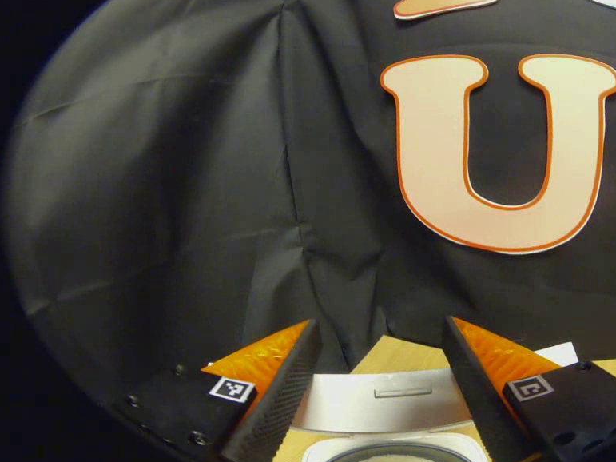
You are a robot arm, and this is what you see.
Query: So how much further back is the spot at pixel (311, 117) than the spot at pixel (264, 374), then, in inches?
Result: about 16 inches
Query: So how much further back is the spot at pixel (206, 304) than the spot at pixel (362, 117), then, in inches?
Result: about 4 inches
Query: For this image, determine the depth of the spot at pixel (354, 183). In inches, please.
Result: about 19 inches
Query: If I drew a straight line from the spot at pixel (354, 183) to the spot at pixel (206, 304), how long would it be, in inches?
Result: about 17 inches
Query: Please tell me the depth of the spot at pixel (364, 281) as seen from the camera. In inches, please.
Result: about 23 inches
